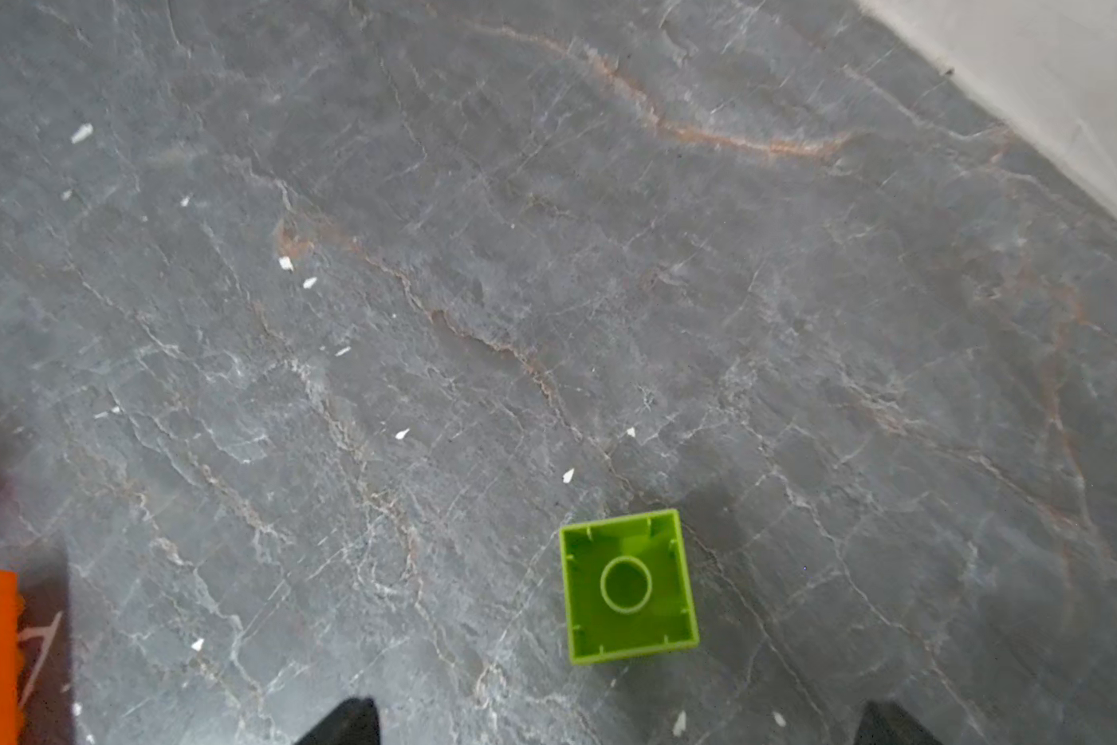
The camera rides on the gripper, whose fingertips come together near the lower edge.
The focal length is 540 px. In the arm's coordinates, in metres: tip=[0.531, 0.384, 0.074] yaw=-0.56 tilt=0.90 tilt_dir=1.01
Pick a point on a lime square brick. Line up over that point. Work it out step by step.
Lime square brick: at (627, 584)
Where the gripper would land: (631, 711)
Offset right in the image: about -0.002 m
Offset up in the image: about 0.027 m
Image right, in the arm's axes = (cos(yaw), sin(yaw)) = (cos(-0.56), sin(-0.56)) = (0.847, -0.531)
Image up, in the arm's axes = (-sin(yaw), cos(yaw)) = (0.531, 0.847)
Move = offset right * image right + offset up * image up = -0.002 * (0.847, -0.531) + 0.027 * (0.531, 0.847) = (0.013, 0.024) m
Target = tip + move = (0.531, 0.384) + (0.013, 0.024) = (0.544, 0.408) m
Distance to move = sqrt(0.013^2 + 0.024^2) = 0.027 m
Lined up before moving (within 0.02 m)? 0.027 >= 0.02, so no
